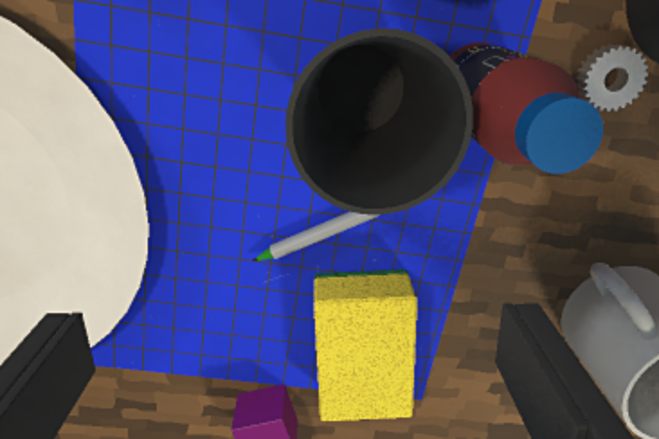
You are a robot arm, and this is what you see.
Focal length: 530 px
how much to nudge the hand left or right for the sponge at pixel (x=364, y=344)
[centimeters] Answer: 3.3 centimetres right
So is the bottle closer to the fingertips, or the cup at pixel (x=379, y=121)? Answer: The bottle
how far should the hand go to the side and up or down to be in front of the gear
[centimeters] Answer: 18.5 centimetres right and 2.8 centimetres up
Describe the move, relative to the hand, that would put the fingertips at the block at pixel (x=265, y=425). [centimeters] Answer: 3.6 centimetres left, 20.6 centimetres down and 18.9 centimetres forward
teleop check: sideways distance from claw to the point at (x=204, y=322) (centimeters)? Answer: 8.1 centimetres left
